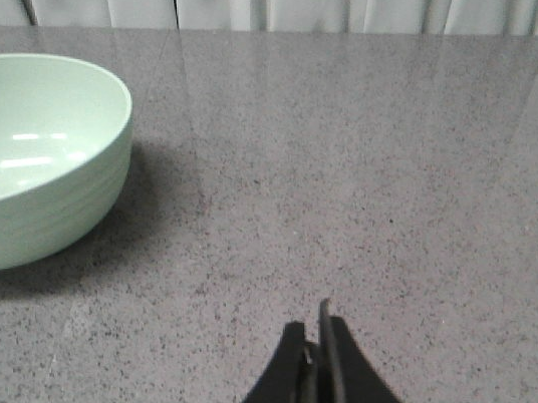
[request] The green bowl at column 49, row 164 sideways from the fingers: how far? Use cm. Tell me briefly.
[reply] 22.2 cm left, approximately.
[request] What's the along-axis gap between the gripper tips and the green bowl? Use cm. Tell me briefly.
[reply] 31.0 cm forward.
